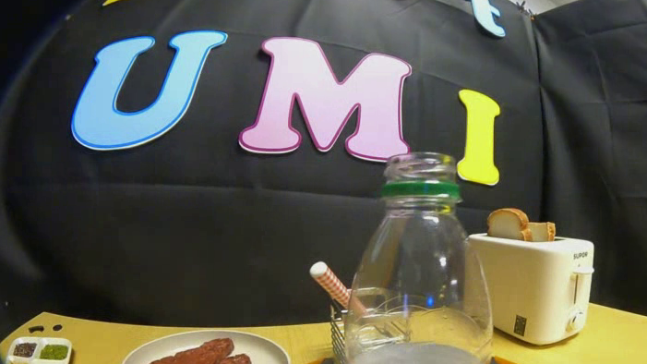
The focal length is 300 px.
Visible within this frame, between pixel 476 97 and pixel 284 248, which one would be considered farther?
pixel 476 97

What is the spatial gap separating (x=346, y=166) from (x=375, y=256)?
0.477 metres

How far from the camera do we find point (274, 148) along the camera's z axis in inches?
21.42

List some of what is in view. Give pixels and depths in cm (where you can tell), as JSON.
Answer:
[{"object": "striped straw", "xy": [335, 286], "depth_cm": 23.4}, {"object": "white toaster", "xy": [536, 286], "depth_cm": 28.8}, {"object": "clear uncapped bottle", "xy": [418, 340]}, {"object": "small condiment tray", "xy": [40, 360]}, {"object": "white plate", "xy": [169, 350]}]

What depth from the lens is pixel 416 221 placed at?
109mm

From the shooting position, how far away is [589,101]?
735 millimetres

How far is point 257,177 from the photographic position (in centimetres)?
52.6

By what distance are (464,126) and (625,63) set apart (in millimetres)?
766

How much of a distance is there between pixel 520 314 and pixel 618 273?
2.116 feet

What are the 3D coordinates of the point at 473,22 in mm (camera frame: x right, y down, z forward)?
(433, -665, 819)

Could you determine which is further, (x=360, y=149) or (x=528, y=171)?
(x=528, y=171)

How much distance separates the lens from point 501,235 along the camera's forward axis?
1.289 feet

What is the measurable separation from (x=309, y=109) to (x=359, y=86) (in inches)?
5.16

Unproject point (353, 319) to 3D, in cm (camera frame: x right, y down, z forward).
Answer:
(0.9, 6.0, 10.6)

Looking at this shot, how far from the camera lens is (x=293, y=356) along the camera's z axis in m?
0.334

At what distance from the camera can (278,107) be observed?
55.9 centimetres

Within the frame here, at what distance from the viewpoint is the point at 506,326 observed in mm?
325

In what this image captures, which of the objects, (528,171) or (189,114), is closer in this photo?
(189,114)
